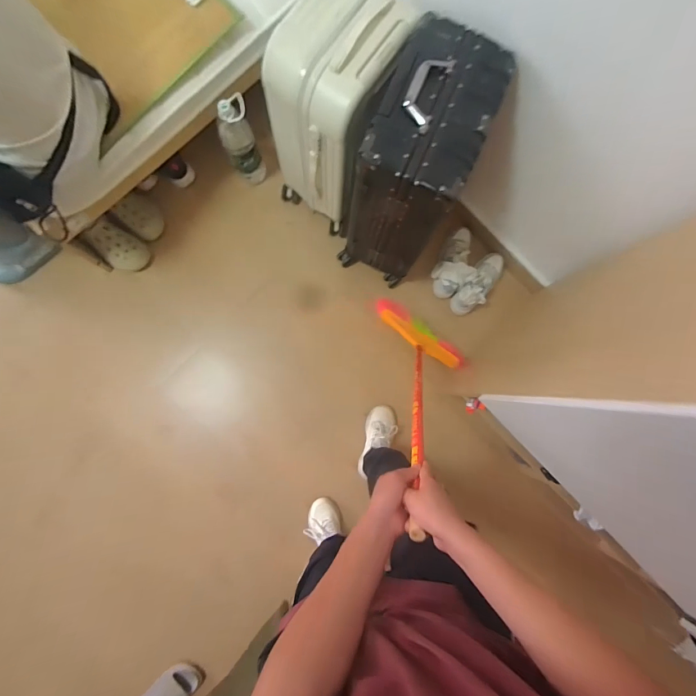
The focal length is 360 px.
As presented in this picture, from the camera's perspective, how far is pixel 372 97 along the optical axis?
922 millimetres

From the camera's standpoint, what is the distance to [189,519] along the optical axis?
2.10m

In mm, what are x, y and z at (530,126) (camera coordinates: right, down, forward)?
(553, -656, 1100)

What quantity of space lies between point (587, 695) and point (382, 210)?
0.96 m

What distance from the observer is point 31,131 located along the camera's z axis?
2.914 ft

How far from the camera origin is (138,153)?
1129mm

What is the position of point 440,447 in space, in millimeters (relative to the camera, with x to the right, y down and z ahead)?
(377, 405, 1383)

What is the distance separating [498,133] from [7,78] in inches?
49.03

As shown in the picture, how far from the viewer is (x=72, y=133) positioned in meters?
0.95

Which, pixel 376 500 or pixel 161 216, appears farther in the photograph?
pixel 161 216

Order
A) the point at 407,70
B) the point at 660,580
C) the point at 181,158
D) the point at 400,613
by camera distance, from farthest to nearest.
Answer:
1. the point at 181,158
2. the point at 660,580
3. the point at 407,70
4. the point at 400,613

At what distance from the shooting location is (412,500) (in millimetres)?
466

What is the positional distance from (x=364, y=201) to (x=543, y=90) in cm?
60.7

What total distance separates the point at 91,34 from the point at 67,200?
496 millimetres

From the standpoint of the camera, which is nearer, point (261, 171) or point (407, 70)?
point (407, 70)

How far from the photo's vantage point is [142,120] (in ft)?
3.74

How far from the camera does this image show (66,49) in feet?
2.93

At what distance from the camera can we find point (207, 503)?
6.755 feet

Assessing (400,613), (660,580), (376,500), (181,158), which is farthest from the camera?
(181,158)

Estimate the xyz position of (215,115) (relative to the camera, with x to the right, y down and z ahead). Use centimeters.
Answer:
(-42.2, -74.1, 122.1)

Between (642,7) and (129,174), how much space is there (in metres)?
1.36

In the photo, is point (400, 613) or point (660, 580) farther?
point (660, 580)

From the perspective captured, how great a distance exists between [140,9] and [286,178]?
1.873ft
